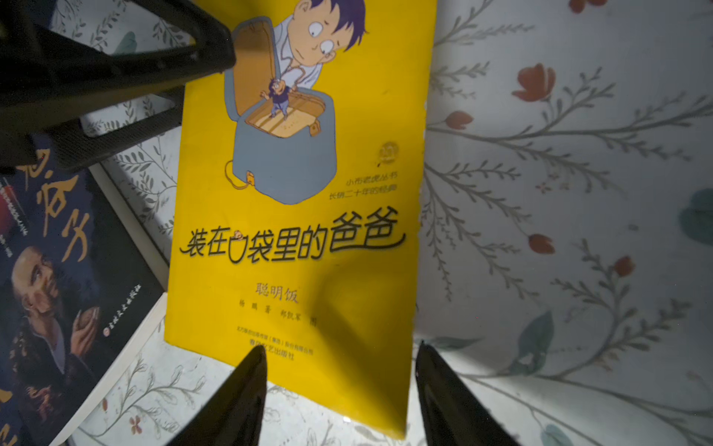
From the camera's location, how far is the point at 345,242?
111mm

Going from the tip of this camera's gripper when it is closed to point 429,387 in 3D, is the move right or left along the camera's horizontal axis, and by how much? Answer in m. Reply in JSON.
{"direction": "right", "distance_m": 0.027}

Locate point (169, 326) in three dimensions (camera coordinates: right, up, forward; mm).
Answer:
(-104, -59, 147)

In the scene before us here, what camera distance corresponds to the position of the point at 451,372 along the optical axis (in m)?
0.08

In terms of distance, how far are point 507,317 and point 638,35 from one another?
0.11 meters

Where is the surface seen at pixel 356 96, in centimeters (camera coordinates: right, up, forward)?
(0.5, 5.1, 11.2)

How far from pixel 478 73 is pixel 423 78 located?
0.100ft

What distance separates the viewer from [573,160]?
0.330ft

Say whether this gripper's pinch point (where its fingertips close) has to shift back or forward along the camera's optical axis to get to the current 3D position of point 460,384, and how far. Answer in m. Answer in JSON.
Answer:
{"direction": "back", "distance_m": 0.023}

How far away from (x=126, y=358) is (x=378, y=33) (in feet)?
0.74

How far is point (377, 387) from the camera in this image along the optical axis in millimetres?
103

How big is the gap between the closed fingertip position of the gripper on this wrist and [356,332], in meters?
0.01

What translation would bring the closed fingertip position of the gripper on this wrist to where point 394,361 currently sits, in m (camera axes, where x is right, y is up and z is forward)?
(0.019, -0.003, 0.006)

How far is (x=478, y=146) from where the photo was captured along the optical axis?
111 mm

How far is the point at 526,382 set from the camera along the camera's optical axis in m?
0.10

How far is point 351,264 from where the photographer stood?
0.11 metres

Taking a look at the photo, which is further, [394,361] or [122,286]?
[122,286]

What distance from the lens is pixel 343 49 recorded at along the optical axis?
0.380ft

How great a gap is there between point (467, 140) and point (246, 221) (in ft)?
0.37

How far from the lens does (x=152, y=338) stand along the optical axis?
166 mm

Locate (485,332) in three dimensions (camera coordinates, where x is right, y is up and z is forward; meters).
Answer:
(0.060, -0.045, 0.107)

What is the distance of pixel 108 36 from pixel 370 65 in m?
0.23

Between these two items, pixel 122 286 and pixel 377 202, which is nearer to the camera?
pixel 377 202

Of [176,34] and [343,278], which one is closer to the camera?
[343,278]

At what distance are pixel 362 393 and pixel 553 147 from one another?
0.405 feet
